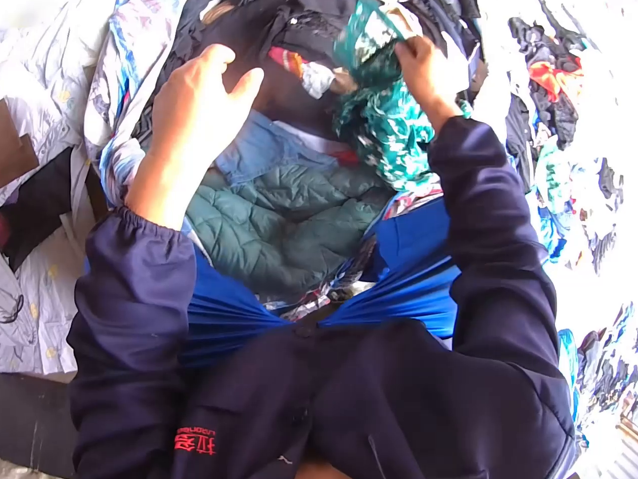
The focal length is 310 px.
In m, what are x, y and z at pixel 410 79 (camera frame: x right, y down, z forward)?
(0.137, -0.220, 0.381)

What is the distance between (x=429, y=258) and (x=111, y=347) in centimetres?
46.3

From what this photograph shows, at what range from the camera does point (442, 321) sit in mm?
458

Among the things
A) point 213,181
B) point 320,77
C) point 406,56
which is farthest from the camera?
point 213,181

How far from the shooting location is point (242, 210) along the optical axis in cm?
69.0

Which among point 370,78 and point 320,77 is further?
point 320,77

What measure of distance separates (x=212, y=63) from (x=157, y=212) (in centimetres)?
14.8

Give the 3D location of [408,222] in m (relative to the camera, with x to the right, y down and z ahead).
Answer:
(0.174, -0.031, 0.579)

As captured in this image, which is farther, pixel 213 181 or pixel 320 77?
pixel 213 181

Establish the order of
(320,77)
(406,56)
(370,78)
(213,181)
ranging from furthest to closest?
(213,181) → (320,77) → (370,78) → (406,56)

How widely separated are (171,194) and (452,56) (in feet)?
2.48

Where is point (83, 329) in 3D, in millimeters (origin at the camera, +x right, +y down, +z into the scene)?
(-229, 97, 232)

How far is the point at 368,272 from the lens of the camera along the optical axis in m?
0.74

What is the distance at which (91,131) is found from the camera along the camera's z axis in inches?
22.87

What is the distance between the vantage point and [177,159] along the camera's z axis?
23.8 cm

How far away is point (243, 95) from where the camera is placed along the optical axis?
0.27 metres

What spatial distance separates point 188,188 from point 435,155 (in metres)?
0.34

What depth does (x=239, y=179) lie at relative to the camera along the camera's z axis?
0.67m

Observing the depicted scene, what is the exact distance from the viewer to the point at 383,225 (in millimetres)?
628

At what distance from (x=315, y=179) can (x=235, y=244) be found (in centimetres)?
26.9

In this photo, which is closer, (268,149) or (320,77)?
(320,77)

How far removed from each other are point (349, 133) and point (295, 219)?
247 mm

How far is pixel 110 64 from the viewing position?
0.53 meters
